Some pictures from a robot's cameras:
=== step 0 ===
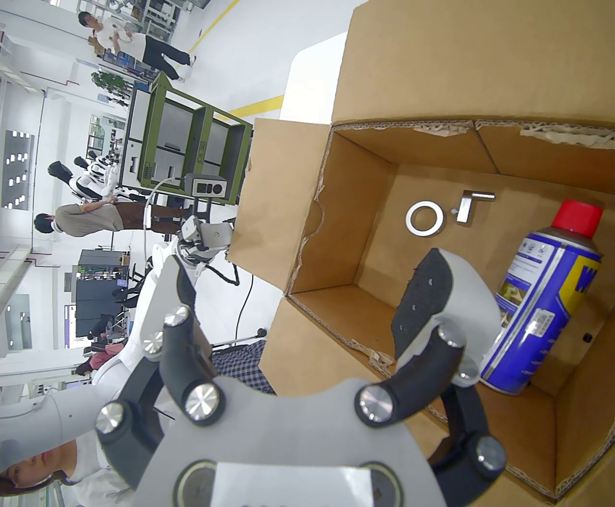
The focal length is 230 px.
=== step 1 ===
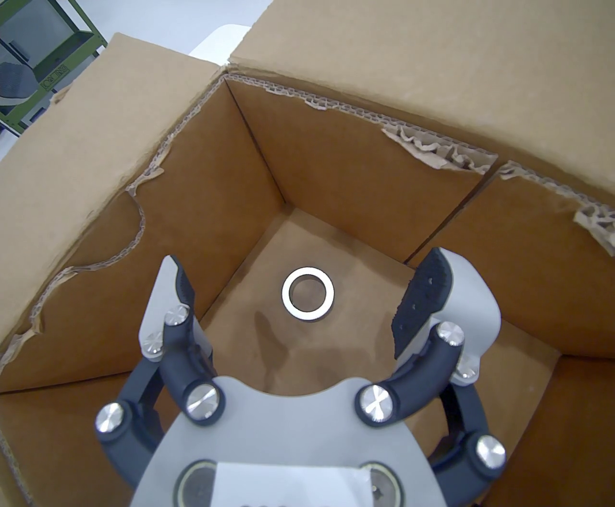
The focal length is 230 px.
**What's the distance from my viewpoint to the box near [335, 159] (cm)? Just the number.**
14.0

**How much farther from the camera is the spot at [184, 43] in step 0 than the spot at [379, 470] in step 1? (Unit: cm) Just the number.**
391.3

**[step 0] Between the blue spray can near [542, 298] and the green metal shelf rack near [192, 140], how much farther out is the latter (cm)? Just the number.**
150.4

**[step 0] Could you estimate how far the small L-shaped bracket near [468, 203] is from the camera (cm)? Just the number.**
28.1

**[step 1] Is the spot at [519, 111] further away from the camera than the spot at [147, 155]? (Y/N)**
N

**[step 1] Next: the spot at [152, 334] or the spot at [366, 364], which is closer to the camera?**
spot at [152, 334]

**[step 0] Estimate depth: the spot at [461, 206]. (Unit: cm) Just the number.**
28.6

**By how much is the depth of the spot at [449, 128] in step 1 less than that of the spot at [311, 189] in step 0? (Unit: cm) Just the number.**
20.6

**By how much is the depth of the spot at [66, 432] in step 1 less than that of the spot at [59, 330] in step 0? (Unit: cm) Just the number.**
410.8

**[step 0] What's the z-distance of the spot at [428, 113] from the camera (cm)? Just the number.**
17.8

